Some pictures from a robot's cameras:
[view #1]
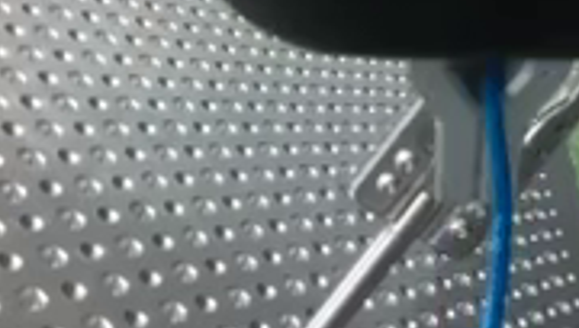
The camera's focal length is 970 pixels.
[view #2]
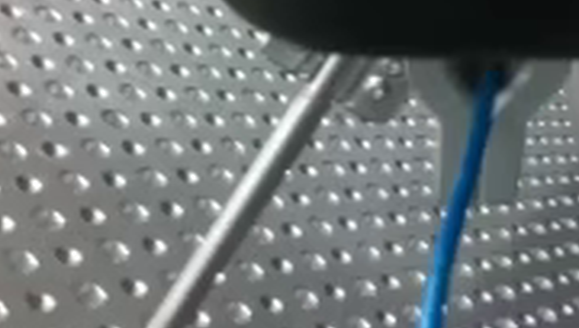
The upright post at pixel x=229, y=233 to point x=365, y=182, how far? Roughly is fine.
16 centimeters
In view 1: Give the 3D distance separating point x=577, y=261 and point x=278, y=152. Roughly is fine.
18 centimeters
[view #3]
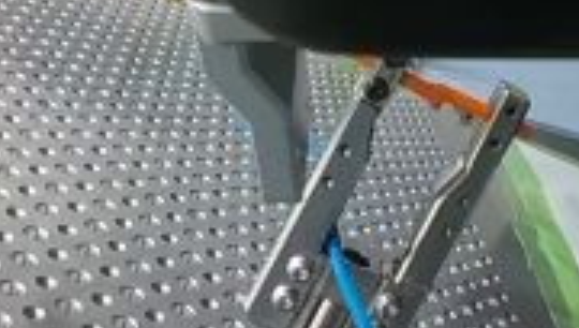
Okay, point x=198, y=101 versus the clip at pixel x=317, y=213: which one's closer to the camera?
the clip at pixel x=317, y=213
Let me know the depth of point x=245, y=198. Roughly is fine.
49 centimeters
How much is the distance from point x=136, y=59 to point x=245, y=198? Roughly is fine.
16 centimeters
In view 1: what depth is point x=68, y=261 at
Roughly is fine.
31 centimeters
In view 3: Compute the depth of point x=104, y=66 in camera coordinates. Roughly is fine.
57 centimeters
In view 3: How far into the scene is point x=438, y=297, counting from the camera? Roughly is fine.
48 centimeters
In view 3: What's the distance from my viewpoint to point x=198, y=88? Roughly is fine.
61 centimeters
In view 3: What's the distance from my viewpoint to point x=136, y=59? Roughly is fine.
61 centimeters
